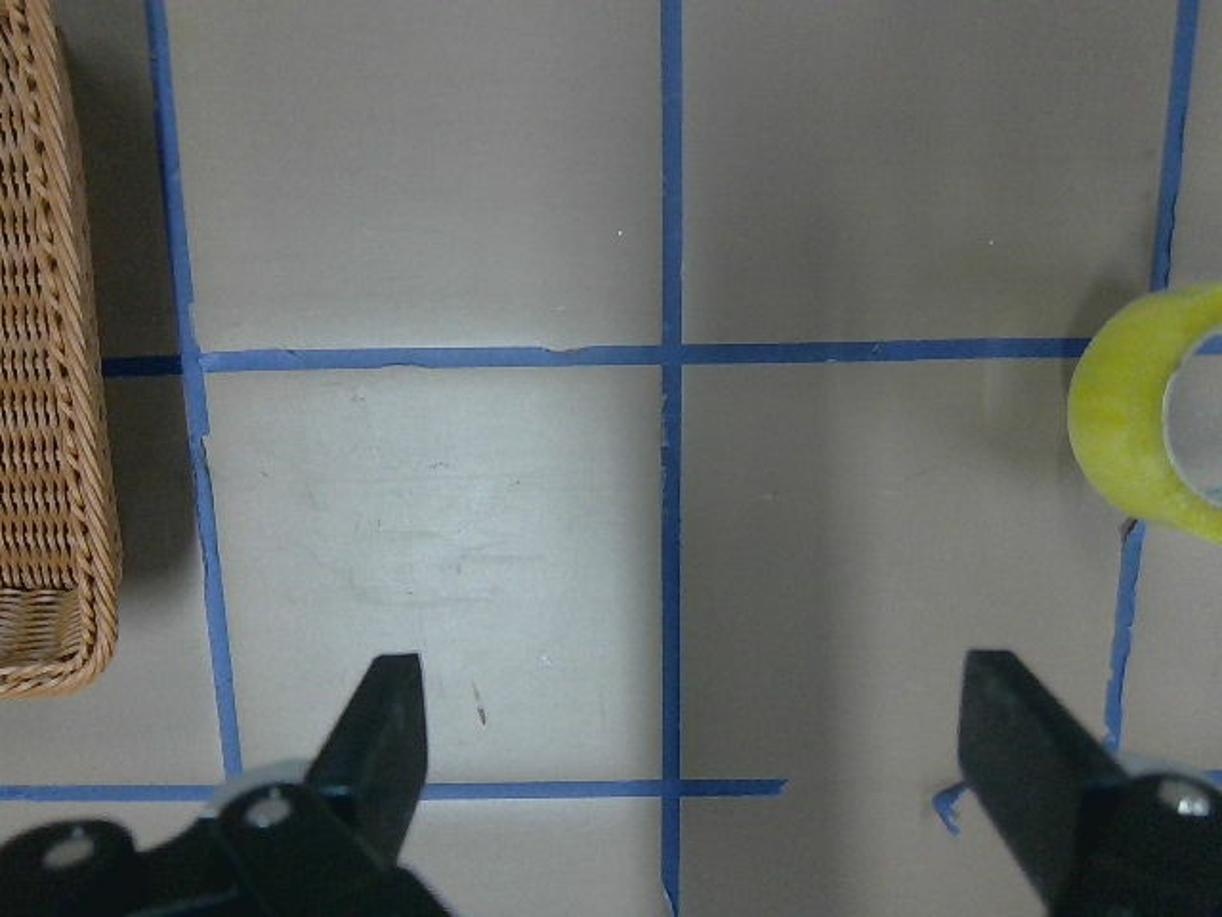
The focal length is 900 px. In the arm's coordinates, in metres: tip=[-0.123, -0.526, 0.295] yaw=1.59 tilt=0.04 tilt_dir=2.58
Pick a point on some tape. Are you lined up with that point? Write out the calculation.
Tape: pixel (1131, 362)
Spot straight below the gripper: (650, 433)
Error right in the image ≈ 0.209 m
Error up in the image ≈ 0.036 m
Image right, in the arm's axes = (cos(yaw), sin(yaw)) = (cos(1.59), sin(1.59)) = (-0.019, 1.000)
Image up, in the arm's axes = (-sin(yaw), cos(yaw)) = (-1.000, -0.019)
Move = error right · image right + error up · image up = 0.209 · (-0.019, 1.000) + 0.036 · (-1.000, -0.019) = (-0.040, 0.208) m
Goal = tip + move = (-0.123, -0.526) + (-0.040, 0.208) = (-0.163, -0.318) m
Distance to move = √((-0.040)² + 0.208²) = 0.212 m
Lined up (within 0.02 m)? 0.212 ≥ 0.02, so no
